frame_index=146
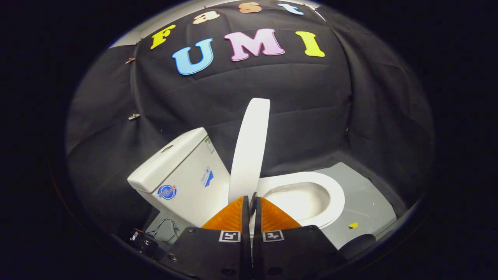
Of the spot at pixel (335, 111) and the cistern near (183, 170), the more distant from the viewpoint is the spot at pixel (335, 111).
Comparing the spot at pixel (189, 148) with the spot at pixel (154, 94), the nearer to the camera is the spot at pixel (189, 148).
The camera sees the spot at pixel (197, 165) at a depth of 351 mm.
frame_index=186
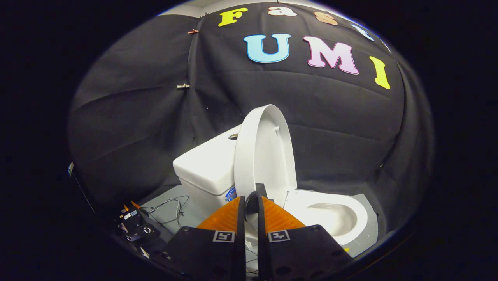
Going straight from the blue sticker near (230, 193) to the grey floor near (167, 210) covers 888 mm.
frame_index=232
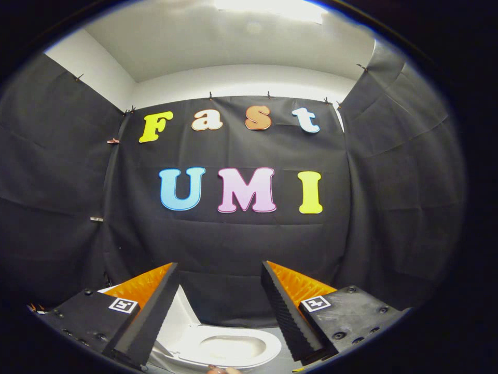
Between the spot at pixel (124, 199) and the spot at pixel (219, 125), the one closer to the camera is the spot at pixel (124, 199).
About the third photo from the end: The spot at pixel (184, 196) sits 261 mm from the camera.
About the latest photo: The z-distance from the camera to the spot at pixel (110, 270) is 792 mm.
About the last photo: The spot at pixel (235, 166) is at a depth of 1090 mm.
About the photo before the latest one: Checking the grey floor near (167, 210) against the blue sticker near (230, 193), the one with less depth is the blue sticker.
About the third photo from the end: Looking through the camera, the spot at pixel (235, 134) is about 840 mm away.
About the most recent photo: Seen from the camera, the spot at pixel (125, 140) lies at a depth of 1206 mm.
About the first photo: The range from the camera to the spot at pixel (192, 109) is 745 mm.
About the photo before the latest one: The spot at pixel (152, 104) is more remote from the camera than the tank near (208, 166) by 447 mm.
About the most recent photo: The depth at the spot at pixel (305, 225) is 963 mm.
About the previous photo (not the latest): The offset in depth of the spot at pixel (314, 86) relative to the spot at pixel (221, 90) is -205 mm.
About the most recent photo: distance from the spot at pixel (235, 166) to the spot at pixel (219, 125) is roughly 453 mm
